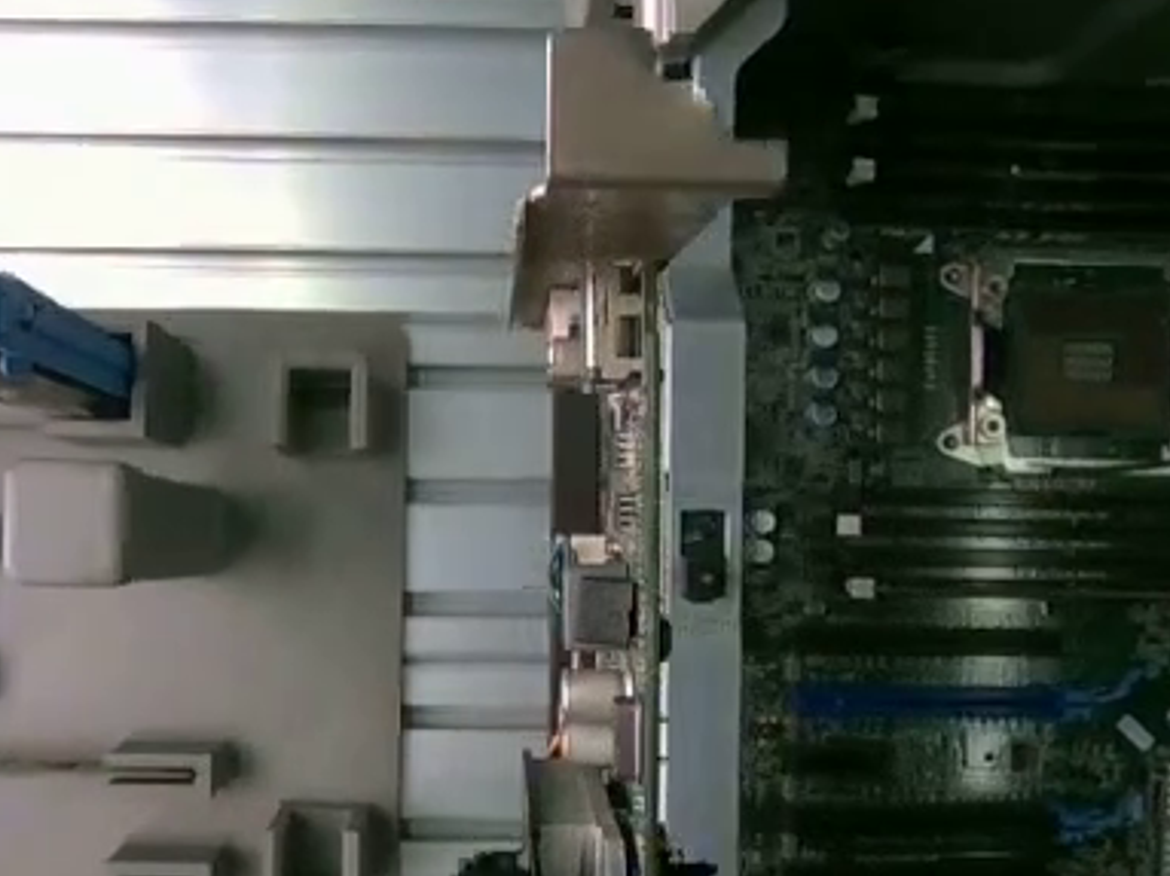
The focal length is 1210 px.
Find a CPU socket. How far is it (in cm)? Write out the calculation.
Pixel: (1089, 340)
Opposite edges: (1076, 469), (1080, 253)
Size in pixels = sqrt((1080 - 1076)^2 + (469 - 253)^2) = 216 px
True size ≈ 7.3 cm
Distance from the camera = focal length * true size / size in pixels = 1210 * 7.3 / 216 = 40.9 cm
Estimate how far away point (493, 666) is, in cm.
42.2
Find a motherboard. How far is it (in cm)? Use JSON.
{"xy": [1116, 541], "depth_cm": 40.6}
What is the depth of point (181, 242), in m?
0.42
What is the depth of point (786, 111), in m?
0.40
